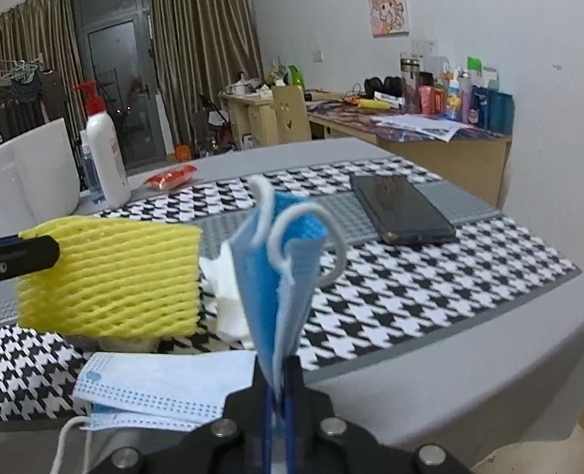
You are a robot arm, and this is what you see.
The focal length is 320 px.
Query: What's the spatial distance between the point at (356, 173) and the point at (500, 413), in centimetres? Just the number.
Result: 37.7
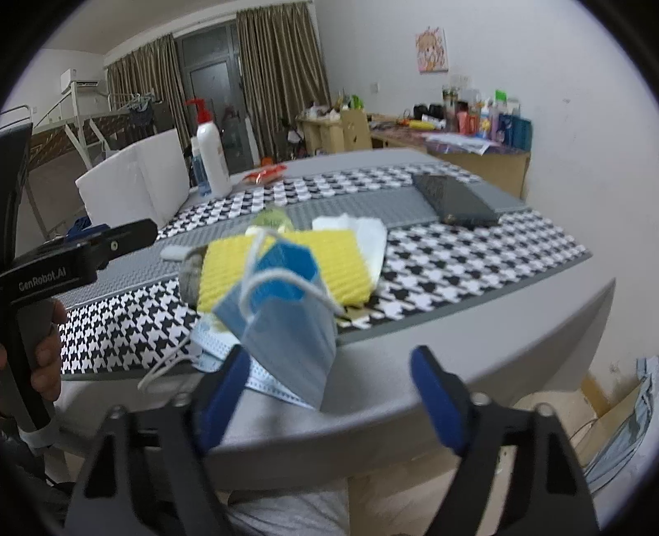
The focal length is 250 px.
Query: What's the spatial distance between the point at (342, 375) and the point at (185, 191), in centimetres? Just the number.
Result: 49.2
